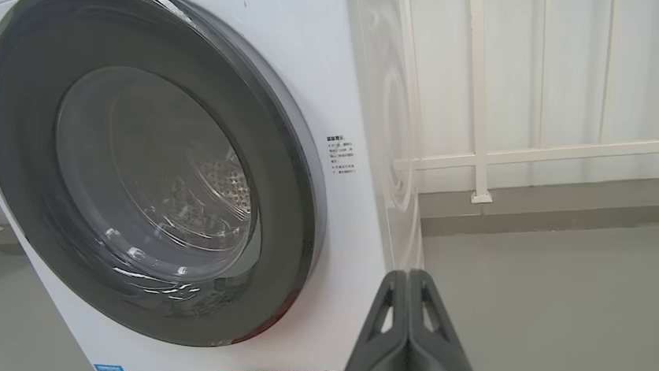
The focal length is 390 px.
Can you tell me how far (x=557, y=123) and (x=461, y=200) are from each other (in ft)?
1.305

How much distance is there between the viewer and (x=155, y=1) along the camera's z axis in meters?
0.423

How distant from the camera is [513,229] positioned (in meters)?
1.159

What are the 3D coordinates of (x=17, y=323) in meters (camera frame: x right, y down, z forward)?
(-0.934, 0.417, 1.259)

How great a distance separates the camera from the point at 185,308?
578mm

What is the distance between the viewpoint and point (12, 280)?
1.552 m

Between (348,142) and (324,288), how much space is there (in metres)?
0.213

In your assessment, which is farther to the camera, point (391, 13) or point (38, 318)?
point (38, 318)

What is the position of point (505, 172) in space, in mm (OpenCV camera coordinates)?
(623, -50, 1309)

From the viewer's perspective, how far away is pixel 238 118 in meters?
0.448

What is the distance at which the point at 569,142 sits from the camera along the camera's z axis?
3.897 ft

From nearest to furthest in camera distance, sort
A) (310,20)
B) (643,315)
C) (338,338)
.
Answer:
1. (310,20)
2. (338,338)
3. (643,315)

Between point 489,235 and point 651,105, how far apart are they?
2.160ft

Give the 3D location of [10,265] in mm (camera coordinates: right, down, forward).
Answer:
(-1263, 324, 1693)

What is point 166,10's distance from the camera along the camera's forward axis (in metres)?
0.423

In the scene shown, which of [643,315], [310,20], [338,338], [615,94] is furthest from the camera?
[615,94]

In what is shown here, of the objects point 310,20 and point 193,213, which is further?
point 193,213

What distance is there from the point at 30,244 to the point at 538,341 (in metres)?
0.890

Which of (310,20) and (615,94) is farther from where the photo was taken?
(615,94)

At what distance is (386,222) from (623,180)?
1.186 metres

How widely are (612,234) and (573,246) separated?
146mm

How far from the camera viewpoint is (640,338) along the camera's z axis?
0.643m

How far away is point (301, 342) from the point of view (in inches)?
23.18
